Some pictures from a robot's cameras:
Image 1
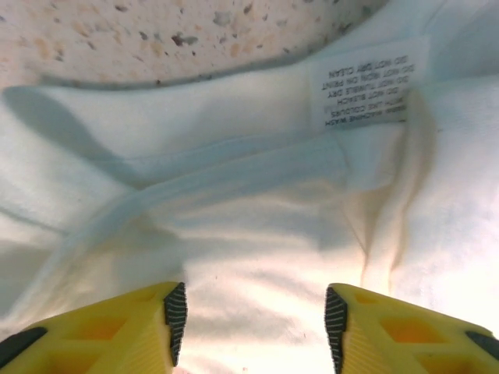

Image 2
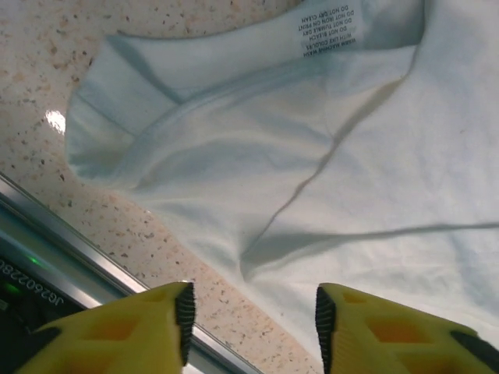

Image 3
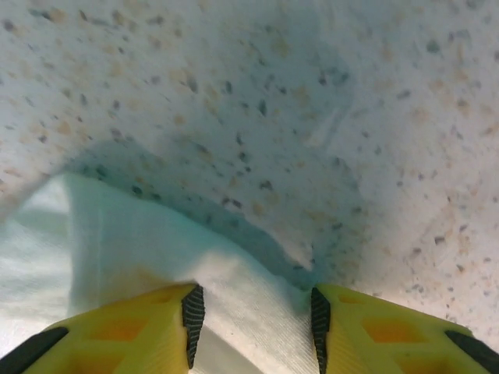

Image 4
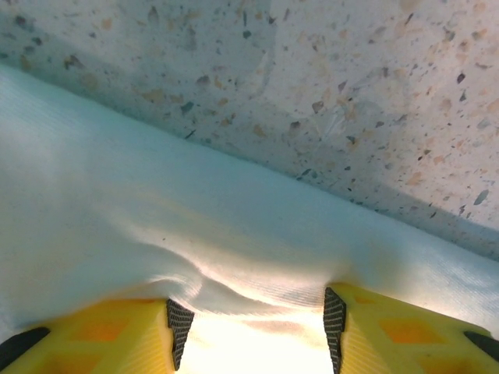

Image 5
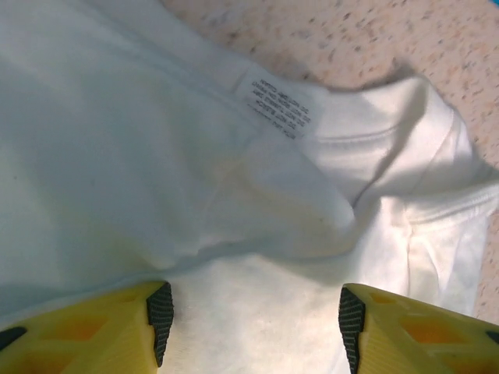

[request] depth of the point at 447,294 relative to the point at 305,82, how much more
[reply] about 4.0cm
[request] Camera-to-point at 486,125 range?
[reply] about 16.4cm
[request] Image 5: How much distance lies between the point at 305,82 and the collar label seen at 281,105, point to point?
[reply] about 1.4cm
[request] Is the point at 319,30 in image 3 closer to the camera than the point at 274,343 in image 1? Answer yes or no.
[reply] yes
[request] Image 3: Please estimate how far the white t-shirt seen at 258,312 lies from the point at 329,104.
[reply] about 6.4cm
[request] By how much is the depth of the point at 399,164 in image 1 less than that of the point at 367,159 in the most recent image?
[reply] 2.3cm
